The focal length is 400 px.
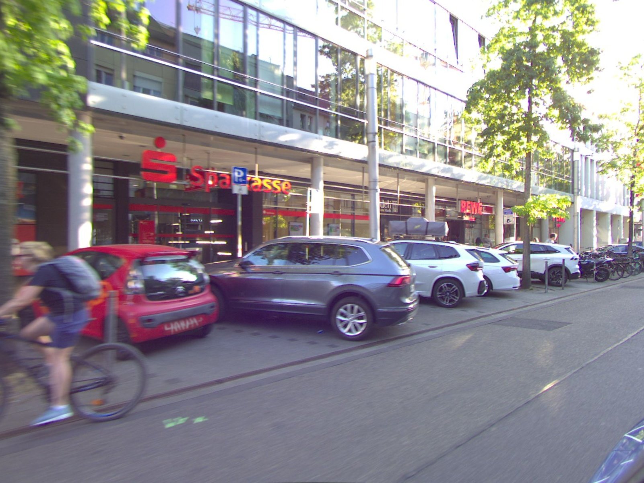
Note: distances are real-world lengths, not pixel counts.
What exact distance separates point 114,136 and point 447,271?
888cm

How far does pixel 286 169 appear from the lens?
1456 cm

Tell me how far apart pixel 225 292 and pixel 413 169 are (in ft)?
33.7

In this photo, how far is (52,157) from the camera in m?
10.4

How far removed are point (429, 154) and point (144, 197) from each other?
11341 millimetres

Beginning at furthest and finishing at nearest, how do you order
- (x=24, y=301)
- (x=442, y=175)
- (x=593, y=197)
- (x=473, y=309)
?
(x=593, y=197) → (x=442, y=175) → (x=473, y=309) → (x=24, y=301)

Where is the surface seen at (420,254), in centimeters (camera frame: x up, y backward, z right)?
(-31, -1024, 250)

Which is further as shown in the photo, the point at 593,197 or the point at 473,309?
the point at 593,197

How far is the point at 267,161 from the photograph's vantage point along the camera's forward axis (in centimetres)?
1313

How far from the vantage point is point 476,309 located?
377 inches

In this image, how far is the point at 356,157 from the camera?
43.8 ft

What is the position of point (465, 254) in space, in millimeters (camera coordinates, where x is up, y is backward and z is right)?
(-328, -10035, 3567)

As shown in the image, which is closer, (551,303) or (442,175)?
(551,303)

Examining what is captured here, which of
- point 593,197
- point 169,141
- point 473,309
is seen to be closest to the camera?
point 473,309

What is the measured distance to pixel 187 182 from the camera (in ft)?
32.6

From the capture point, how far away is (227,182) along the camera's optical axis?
34.7 ft

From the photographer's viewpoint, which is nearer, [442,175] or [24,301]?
[24,301]

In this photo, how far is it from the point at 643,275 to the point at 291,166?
17999 mm

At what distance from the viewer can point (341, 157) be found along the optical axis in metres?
12.9

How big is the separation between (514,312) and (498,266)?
9.12ft

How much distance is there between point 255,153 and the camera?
1197cm

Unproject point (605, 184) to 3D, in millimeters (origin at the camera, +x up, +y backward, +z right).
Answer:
(4313, -31999, 22465)

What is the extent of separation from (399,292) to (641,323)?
16.1ft
